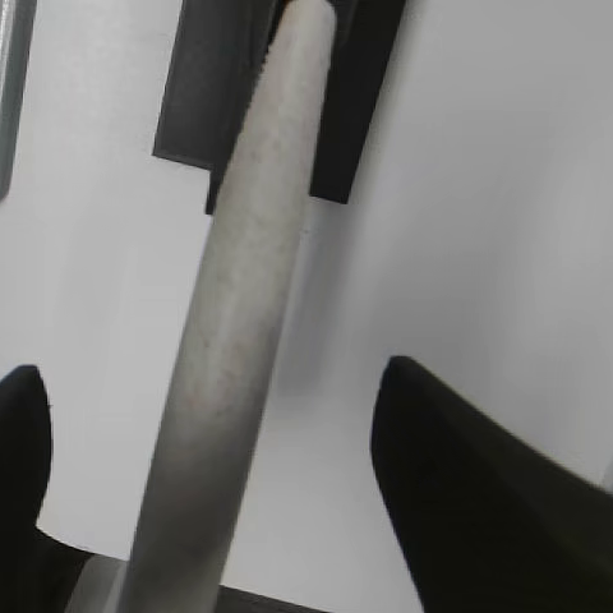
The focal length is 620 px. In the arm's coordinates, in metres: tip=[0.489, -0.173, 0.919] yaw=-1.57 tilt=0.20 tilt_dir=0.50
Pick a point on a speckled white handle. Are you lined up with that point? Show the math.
Speckled white handle: at (243, 308)
Going straight down, the gripper lands at: (213, 414)
Offset right in the picture ~ 0.006 m
Offset up in the picture ~ 0.024 m
Picture right, in the arm's axes = (cos(yaw), sin(yaw)) = (cos(-1.57), sin(-1.57)) = (0.001, -1.000)
Picture up, in the arm's axes = (-sin(yaw), cos(yaw)) = (1.000, 0.001)
Move = offset right * picture right + offset up * picture up = 0.006 * (0.001, -1.000) + 0.024 * (1.000, 0.001) = (0.024, -0.006) m
Goal = tip + move = (0.489, -0.173) + (0.024, -0.006) = (0.513, -0.179) m
Length of the move = sqrt(0.024**2 + (-0.006)**2) = 0.025 m
Lined up (within 0.02 m)? 0.025 >= 0.02, so no
